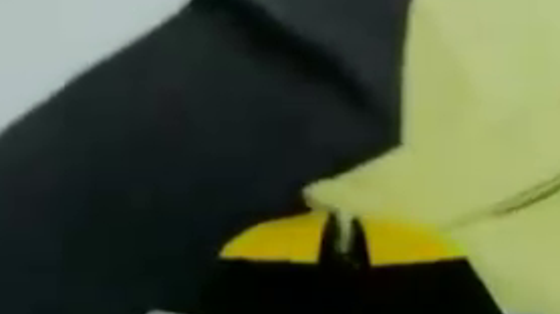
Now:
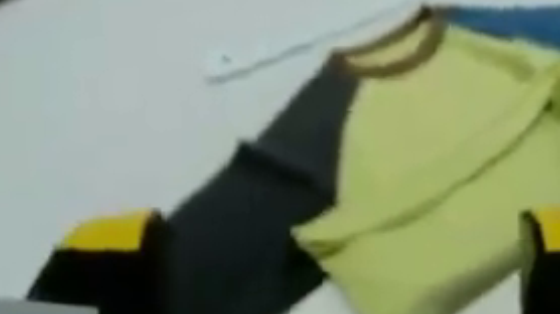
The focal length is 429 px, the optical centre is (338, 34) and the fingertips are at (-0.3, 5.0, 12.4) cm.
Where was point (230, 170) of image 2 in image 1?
[191, 15]
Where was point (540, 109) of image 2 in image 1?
out of view
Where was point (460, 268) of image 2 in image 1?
out of view
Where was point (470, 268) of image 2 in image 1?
out of view
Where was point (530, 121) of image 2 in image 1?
out of view
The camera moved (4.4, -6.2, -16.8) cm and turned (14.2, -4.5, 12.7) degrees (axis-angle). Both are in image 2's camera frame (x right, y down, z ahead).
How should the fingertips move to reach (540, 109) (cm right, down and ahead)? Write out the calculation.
In image 1: out of view, so can't triangulate
Depth by eye ≈ 32.8 cm
Right of the camera ≈ 17.0 cm
Down from the camera ≈ 6.3 cm
From the fingertips = (right, down, depth) - fingertips = (17.0, 6.3, 32.8) - (-0.3, 5.0, 12.4) = (17.3, 1.3, 20.4) cm
If I closed now, would that point be between the fingertips? no
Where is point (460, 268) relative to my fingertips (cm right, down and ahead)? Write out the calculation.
In image 1: out of view, so can't triangulate
Depth by eye ≈ 23.3 cm
Right of the camera ≈ 7.6 cm
Down from the camera ≈ 14.7 cm
From the fingertips = (right, down, depth) - fingertips = (7.6, 14.7, 23.3) - (-0.3, 5.0, 12.4) = (7.9, 9.7, 10.9) cm
If I closed now, would that point be between the fingertips? no
